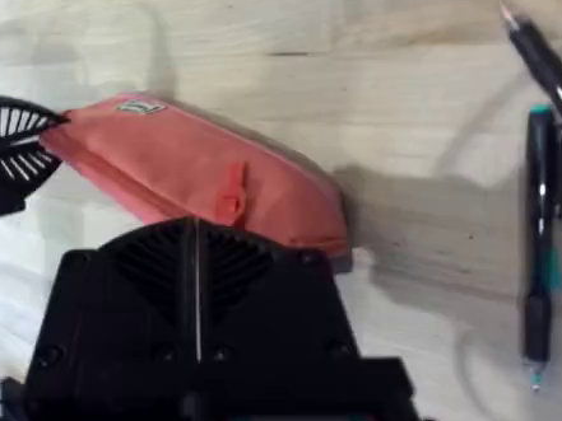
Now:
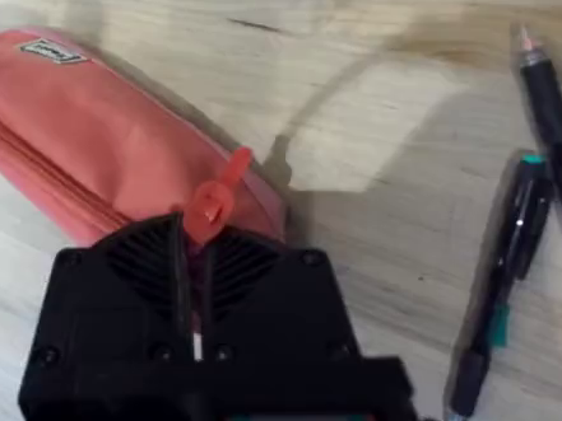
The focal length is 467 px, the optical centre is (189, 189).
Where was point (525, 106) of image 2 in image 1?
[524, 66]
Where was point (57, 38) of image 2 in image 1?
[142, 97]
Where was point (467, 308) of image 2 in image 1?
[519, 257]
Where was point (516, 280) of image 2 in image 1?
[556, 221]
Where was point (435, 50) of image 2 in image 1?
[435, 39]
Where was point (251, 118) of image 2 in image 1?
[298, 127]
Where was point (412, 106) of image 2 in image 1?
[426, 88]
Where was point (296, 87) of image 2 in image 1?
[328, 94]
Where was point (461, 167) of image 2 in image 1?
[482, 130]
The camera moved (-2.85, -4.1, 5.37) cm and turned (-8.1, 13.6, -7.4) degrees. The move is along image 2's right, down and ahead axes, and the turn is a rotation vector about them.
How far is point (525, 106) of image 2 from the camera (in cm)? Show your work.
Match in image 1: (524, 66)
Lens distortion: small
With the camera's turn undone = (524, 66) rotated by (8.1, -13.6, 7.4) degrees = (403, 48)
Parallax in x = 403 - 525 = -122 px
Pixels from centre = 403 - 189 = 214 px
Depth = (focal length * move right - pixels from centre * move ahead) / parallax = (467 * (-2.85) - 214 * 5.37) / (-122) = (-1330.95 - 1149.18) / (-122) = -2480.13 / (-122) = 20.3 cm
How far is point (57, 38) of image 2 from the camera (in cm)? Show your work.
Match in image 1: (142, 97)
Lens distortion: small
With the camera's turn undone = (142, 97) rotated by (8.1, -13.6, 7.4) degrees = (39, 5)
Parallax in y = 5 - 38 = -33 px
Pixels from centre = 5 - 189 = -184 px
Depth = (focal length * move down - pixels from centre * move ahead) / parallax = (467 * (-4.1) - (-184) * 5.37) / (-33) = (-1914.7 - (-988.08)) / (-33) = -926.62 / (-33) = 28.1 cm
